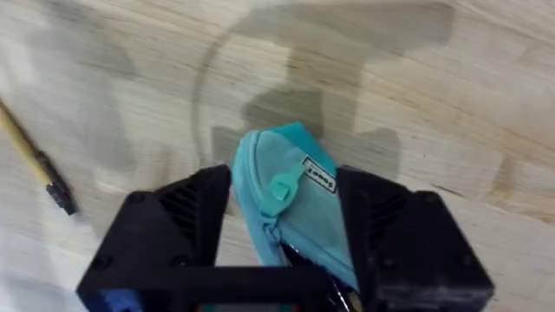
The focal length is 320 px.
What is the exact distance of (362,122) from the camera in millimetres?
268

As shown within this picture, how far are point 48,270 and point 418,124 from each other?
0.384m

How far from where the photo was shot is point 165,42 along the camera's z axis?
0.260 meters

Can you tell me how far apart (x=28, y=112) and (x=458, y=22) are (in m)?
0.368

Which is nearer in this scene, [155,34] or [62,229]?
[155,34]

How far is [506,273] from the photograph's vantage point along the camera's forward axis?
0.297m

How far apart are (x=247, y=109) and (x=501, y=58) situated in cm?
20.7

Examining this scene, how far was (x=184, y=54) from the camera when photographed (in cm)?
26.1

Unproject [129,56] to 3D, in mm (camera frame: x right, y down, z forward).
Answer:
(-126, -79, 264)

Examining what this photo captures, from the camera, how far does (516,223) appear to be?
0.284 metres

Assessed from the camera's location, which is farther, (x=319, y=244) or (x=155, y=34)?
(x=155, y=34)

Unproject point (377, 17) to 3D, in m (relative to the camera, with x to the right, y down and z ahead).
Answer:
(0.075, -0.104, 0.247)

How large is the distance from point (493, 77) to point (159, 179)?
297mm

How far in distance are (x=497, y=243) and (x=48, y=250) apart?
0.431 metres

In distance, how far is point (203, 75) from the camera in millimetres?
265

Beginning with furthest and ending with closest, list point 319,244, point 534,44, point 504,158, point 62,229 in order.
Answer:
point 62,229 > point 504,158 > point 534,44 > point 319,244

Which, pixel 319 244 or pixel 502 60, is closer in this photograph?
pixel 319 244

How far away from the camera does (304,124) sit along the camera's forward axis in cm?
27.1

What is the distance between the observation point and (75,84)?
0.893ft

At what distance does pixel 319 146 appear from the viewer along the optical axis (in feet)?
0.838

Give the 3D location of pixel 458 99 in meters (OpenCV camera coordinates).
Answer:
(0.145, -0.043, 0.259)

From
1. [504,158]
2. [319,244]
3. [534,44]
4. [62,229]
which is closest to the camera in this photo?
[319,244]

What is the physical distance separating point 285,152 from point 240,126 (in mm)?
60
